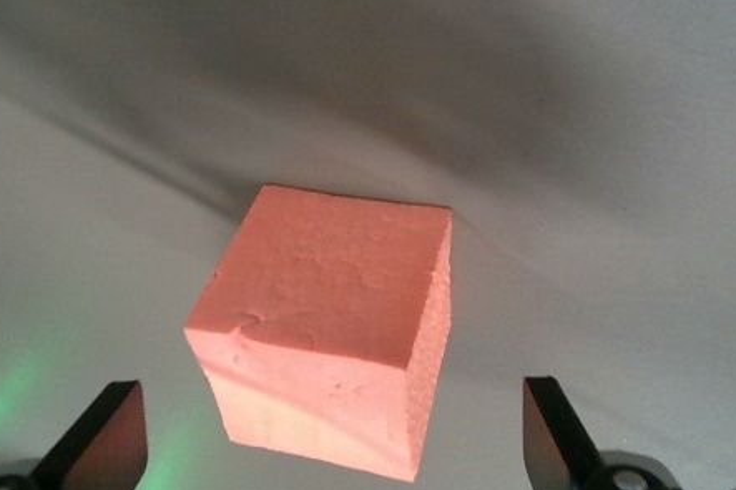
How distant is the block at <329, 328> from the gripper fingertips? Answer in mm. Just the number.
16
